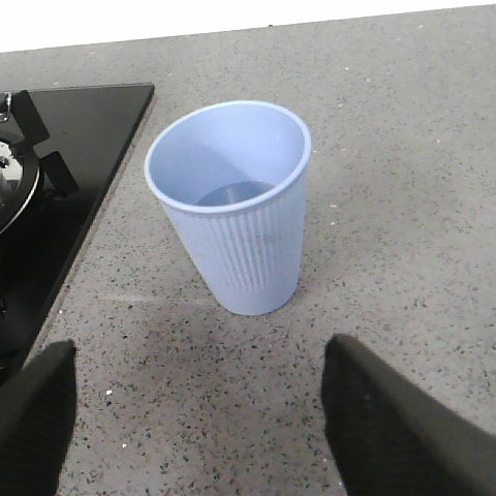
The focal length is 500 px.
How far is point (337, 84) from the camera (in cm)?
44.4
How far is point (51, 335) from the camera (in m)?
0.33
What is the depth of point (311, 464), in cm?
24.5
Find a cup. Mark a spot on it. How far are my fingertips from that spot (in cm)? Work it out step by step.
Where the fingertips would meet: pixel (206, 374), depth ≈ 11.7 cm
Cup: pixel (225, 171), depth ≈ 29.0 cm
Ahead = object depth − fingertip depth = 29.0 − 11.7 = 17.3 cm
Right of the fingertips ≈ 1.2 cm
Down from the fingertips ≈ -7.0 cm
Distance = √(ahead² + right² + down²) = √(17.3² + 1.2² + (-7.0)²) = 18.7 cm
